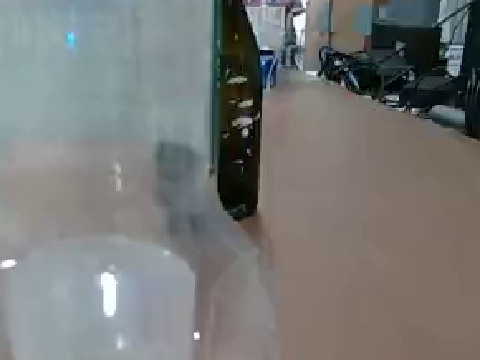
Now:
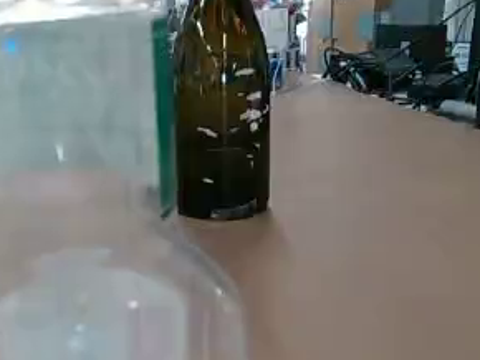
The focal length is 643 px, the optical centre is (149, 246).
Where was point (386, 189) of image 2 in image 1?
[372, 196]
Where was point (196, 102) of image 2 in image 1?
hidden
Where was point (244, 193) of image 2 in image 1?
[233, 198]
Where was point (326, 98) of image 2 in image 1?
[321, 97]
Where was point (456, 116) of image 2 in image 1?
[445, 122]
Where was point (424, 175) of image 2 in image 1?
[410, 181]
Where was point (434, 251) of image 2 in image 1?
[414, 260]
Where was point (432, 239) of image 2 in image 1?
[413, 248]
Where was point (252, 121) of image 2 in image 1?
[243, 128]
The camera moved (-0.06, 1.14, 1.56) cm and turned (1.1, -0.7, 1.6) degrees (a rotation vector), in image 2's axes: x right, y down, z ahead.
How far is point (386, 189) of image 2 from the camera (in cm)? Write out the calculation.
Match in image 1: (372, 196)
Lens distortion: small
With the camera's turn undone = (372, 196) rotated by (-1.1, 0.7, -1.6) degrees = (379, 202)
Disparity in y = 202 - 189 = 13 px
Pixels from centre = 202 - 246 = -44 px
Depth = (focal length · move down - pixels from centre · move ahead) / disparity = (643 · 1.14 - (-44) · 1.56) / 13 = (733.02 - (-68.64)) / 13 = 801.66 / 13 = 61.7 cm
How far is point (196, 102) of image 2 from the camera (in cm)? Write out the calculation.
Match in image 1: hidden, so can't triangulate
Depth ≈ 52.6 cm
